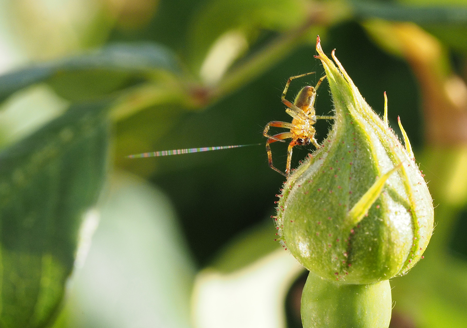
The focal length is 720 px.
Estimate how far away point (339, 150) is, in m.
0.048
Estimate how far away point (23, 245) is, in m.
0.064
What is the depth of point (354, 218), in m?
0.045
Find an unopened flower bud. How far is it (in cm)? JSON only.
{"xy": [356, 197], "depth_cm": 4.6}
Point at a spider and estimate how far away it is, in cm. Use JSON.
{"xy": [297, 123], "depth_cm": 6.4}
